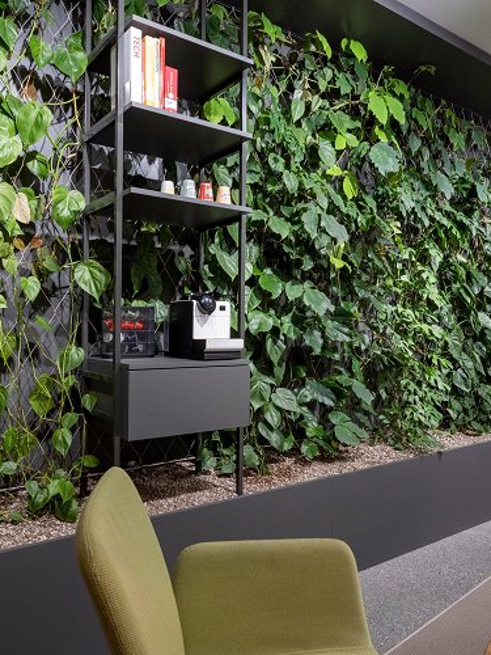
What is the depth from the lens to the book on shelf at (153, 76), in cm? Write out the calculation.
Edges: (153, 37), (153, 106)
Physical span across the line of sight: about 27.2 cm
Apparent span = 106 - 37 = 69 px
Focal length: about 530 px
Depth = focal length * physical span / apparent span = 530 * 27.2 / 69 = 208.9 cm
